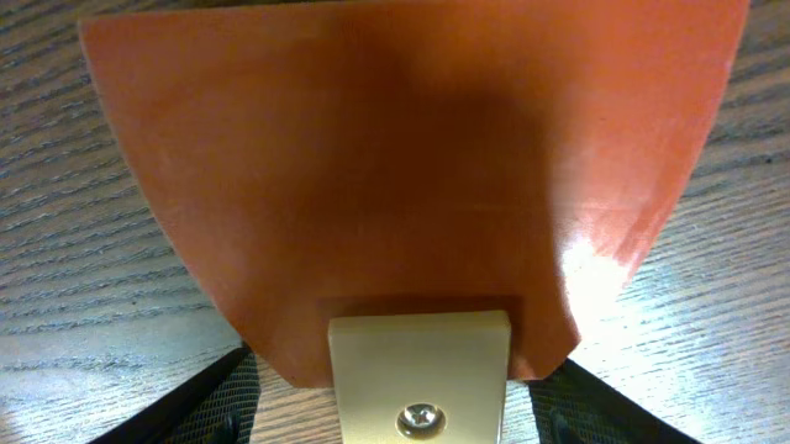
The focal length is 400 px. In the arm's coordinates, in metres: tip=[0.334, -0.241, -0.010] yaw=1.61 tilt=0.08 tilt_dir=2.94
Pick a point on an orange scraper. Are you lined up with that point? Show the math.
Orange scraper: pixel (407, 156)
Going straight down, the gripper lands at: (390, 367)
Gap right in the image ~ 0.003 m
Gap up in the image ~ 0.052 m
Image right, in the arm's axes = (cos(yaw), sin(yaw)) = (cos(1.61), sin(1.61)) = (-0.039, 0.999)
Image up, in the arm's axes = (-sin(yaw), cos(yaw)) = (-0.999, -0.039)
Move = gap right * image right + gap up * image up = 0.003 * (-0.039, 0.999) + 0.052 * (-0.999, -0.039) = (-0.052, 0.001) m
New position = tip + move = (0.334, -0.241) + (-0.052, 0.001) = (0.282, -0.240) m
Distance to move = sqrt((-0.052)**2 + 0.001**2) = 0.052 m
Lined up (within 0.02 m)? 0.052 >= 0.02, so no
